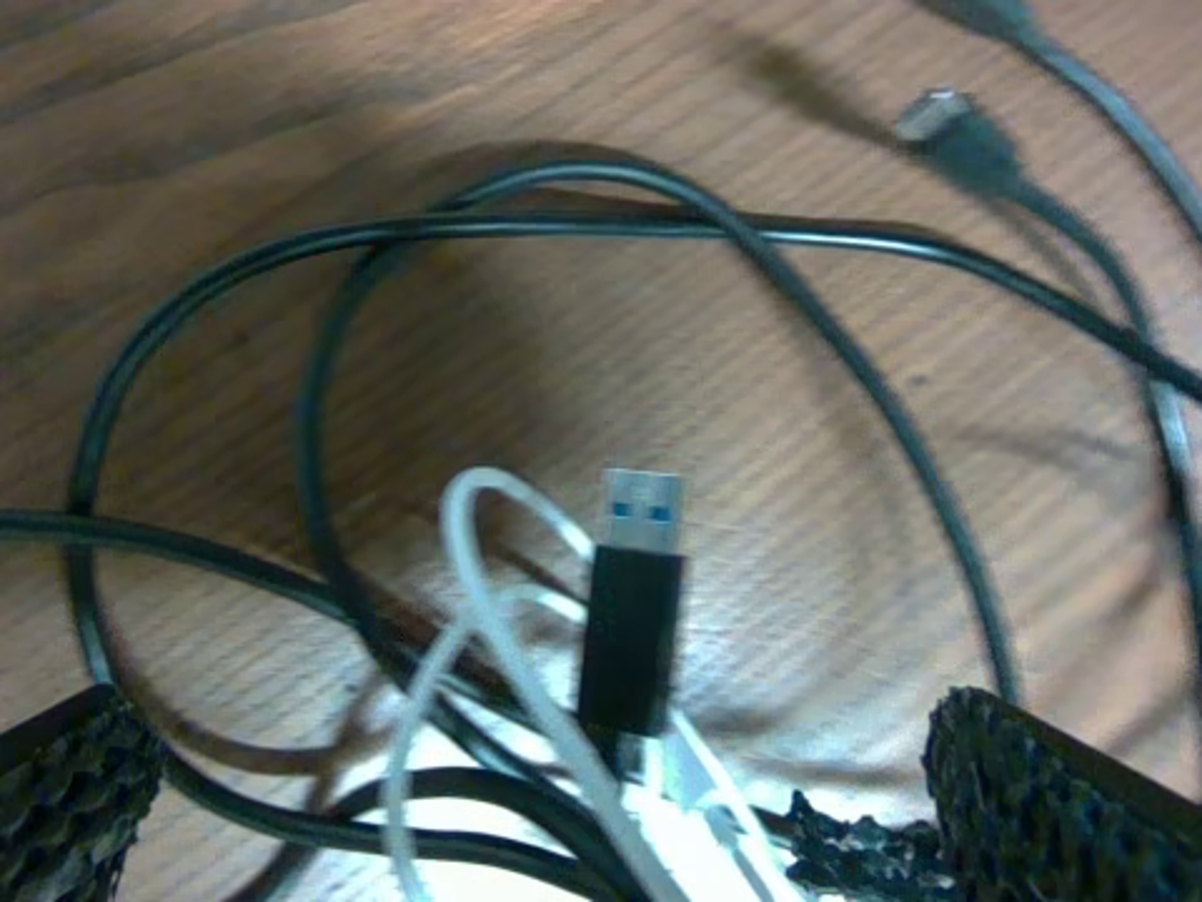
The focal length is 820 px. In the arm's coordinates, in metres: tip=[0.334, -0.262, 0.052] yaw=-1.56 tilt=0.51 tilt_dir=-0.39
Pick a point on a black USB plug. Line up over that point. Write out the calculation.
Black USB plug: at (632, 612)
Where the gripper would land: (475, 643)
Error right in the image: about 0.020 m
Error up in the image: about 0.010 m
Image right, in the arm's axes = (cos(yaw), sin(yaw)) = (cos(-1.56), sin(-1.56)) = (0.011, -1.000)
Image up, in the arm's axes = (-sin(yaw), cos(yaw)) = (1.000, 0.011)
Move = error right * image right + error up * image up = 0.020 * (0.011, -1.000) + 0.010 * (1.000, 0.011) = (0.010, -0.020) m
New position = tip + move = (0.334, -0.262) + (0.010, -0.020) = (0.344, -0.282) m
Length of the move = sqrt(0.010^2 + (-0.020)^2) = 0.022 m
Lined up before the move (within 0.02 m)? 0.022 >= 0.02, so no
